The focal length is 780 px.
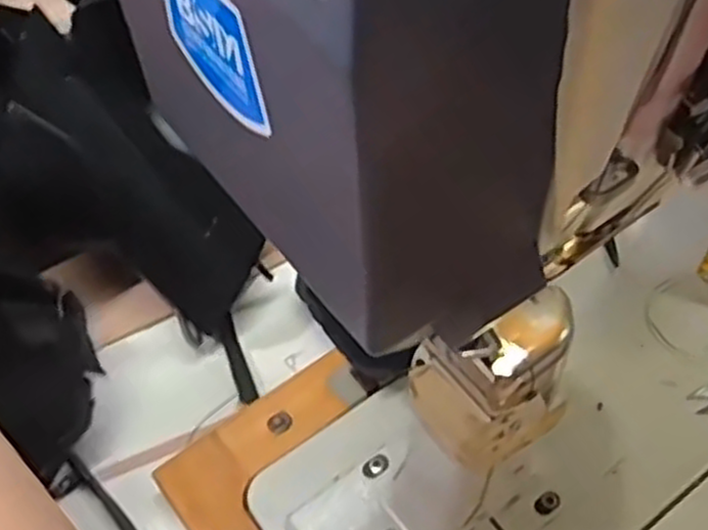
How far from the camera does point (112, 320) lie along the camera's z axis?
2.197 ft

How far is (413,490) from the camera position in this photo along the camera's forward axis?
445 millimetres

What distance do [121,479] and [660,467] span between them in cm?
36.2

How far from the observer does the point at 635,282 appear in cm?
57.3

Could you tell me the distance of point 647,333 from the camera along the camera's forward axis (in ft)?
1.795

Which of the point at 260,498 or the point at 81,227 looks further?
the point at 81,227

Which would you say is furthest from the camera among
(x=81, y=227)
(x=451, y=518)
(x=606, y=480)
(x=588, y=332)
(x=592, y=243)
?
(x=81, y=227)

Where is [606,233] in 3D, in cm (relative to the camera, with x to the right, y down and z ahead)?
(9.9, -1.2, 29.8)

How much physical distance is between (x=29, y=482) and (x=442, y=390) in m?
0.202

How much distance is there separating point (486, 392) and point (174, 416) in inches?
12.16

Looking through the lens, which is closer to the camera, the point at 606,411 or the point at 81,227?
the point at 606,411

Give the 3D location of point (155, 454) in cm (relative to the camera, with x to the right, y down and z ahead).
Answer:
(-14.0, 13.5, 56.0)

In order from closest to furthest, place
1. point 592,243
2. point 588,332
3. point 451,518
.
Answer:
point 592,243 → point 451,518 → point 588,332

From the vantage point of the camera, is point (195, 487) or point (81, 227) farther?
point (81, 227)

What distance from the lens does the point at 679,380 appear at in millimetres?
522

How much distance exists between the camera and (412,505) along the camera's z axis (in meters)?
0.449

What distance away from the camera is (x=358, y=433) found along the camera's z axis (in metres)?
0.512

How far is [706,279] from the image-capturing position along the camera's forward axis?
1.851 ft

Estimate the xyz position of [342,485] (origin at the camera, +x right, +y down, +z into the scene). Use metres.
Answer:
(-0.007, 0.138, 0.485)

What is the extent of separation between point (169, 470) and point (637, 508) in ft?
0.984

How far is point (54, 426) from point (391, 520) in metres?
0.239

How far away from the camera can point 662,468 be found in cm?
48.4

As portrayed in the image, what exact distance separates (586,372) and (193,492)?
0.274 metres
